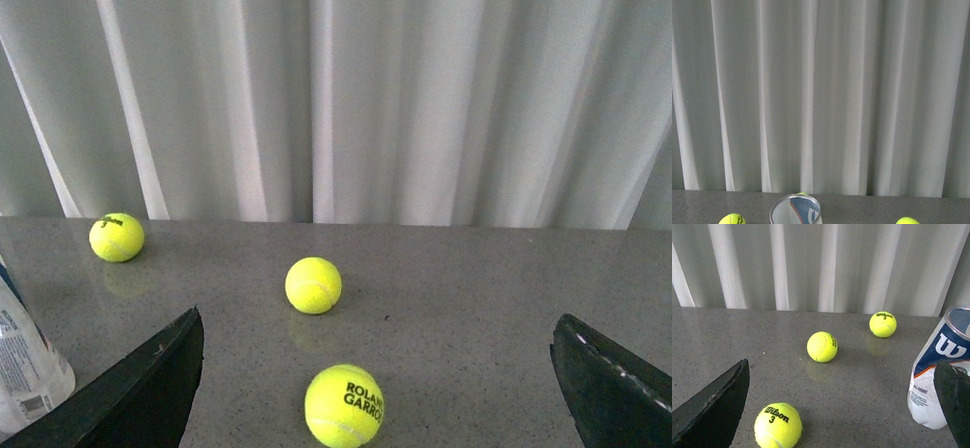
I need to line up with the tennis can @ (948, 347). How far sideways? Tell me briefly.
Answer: Close to 15.8 cm to the right.
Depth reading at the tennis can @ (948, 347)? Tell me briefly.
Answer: 28.9 cm or so.
